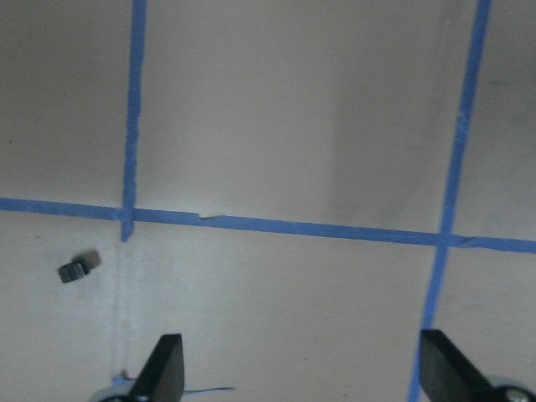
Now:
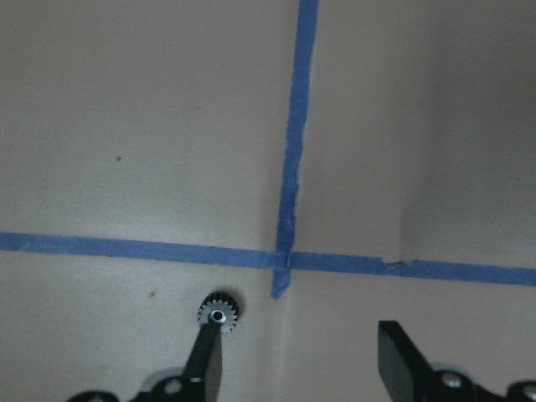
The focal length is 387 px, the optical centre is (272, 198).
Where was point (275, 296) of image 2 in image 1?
[123, 241]
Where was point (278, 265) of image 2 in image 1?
[125, 218]
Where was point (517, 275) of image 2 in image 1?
[296, 227]
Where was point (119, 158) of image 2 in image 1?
[9, 141]
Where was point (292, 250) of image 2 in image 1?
[134, 207]
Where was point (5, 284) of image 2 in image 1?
out of view
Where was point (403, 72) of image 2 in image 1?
[206, 81]
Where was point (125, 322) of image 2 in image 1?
[19, 257]
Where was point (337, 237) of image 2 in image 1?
[166, 198]
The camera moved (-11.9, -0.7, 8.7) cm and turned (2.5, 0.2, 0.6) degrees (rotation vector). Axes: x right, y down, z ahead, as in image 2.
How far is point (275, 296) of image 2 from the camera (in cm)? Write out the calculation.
In image 1: (123, 241)
Lens distortion: small
With the camera's turn undone = (123, 241) rotated by (-2.5, -0.2, -0.6) degrees = (121, 260)
Disparity in x = 121 - 275 = -154 px
Pixels from centre = 121 - 272 = -151 px
Depth = (focal length * move right - pixels from centre * move ahead) / disparity = (387 * (-11.9) - (-151) * 8.7) / (-154) = (-4605.3 - (-1313.7)) / (-154) = -3291.6 / (-154) = 21.4 cm
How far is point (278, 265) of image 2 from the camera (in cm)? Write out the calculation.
In image 1: (125, 218)
Lens distortion: small
With the camera's turn undone = (125, 218) rotated by (-2.5, -0.2, -0.6) degrees = (123, 237)
Disparity in x = 123 - 278 = -155 px
Pixels from centre = 123 - 272 = -149 px
Depth = (focal length * move right - pixels from centre * move ahead) / disparity = (387 * (-11.9) - (-149) * 8.7) / (-155) = (-4605.3 - (-1296.3)) / (-155) = -3309 / (-155) = 21.3 cm
